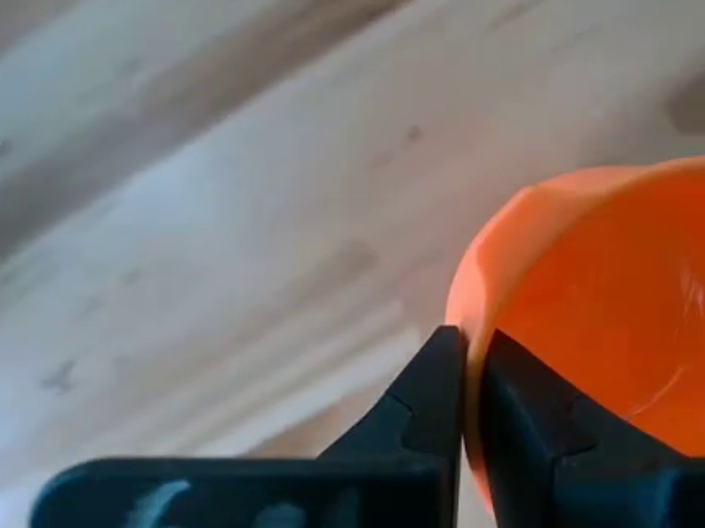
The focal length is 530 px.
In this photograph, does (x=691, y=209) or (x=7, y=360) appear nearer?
(x=691, y=209)

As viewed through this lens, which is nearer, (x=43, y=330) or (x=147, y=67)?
(x=147, y=67)

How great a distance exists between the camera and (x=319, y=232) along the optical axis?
0.16 metres

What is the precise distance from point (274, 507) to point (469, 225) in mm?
123

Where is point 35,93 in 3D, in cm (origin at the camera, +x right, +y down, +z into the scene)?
(-8.6, -4.7, 15.6)

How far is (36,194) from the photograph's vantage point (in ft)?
0.54

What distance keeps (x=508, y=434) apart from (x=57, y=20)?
15.5cm

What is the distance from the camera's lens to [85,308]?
170mm

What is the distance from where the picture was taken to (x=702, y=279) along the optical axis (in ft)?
0.42

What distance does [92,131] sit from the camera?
15.7cm

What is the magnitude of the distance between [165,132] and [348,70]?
0.05 metres

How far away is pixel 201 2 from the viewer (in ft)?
0.48

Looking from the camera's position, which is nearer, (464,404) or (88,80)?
(464,404)

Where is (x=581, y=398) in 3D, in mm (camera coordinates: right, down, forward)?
(32, 19, 70)

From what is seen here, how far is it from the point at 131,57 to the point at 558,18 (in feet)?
0.38

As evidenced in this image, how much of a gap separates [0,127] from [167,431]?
3.96 inches

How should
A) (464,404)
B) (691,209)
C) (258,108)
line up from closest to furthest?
(464,404)
(691,209)
(258,108)

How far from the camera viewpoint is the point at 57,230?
0.17m

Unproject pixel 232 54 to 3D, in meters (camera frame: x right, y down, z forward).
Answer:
(-0.032, -0.057, 0.148)

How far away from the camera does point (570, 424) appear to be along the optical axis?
0.207 ft

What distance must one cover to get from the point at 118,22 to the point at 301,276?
84mm

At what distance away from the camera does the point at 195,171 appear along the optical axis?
0.513 feet

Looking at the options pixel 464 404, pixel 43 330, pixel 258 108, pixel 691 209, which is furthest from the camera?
pixel 43 330
